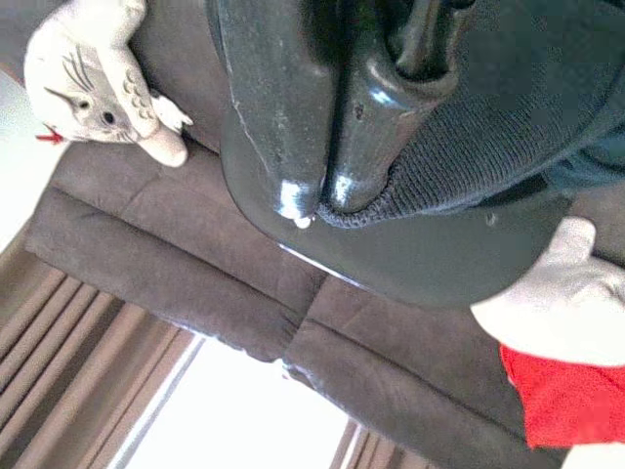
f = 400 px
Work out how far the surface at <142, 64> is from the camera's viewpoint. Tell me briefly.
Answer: Depth: 24.6 inches.
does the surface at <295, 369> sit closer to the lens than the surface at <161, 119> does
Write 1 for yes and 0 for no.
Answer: 0
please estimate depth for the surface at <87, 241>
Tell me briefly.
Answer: Somewhere near 30.5 inches.
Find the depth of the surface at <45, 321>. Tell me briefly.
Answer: Approximately 36.1 inches.
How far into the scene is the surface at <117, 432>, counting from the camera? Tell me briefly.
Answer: About 36.3 inches.
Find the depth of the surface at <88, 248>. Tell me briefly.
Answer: 30.8 inches or so.
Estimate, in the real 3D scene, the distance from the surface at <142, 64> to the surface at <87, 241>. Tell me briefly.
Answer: Approximately 14.3 inches.
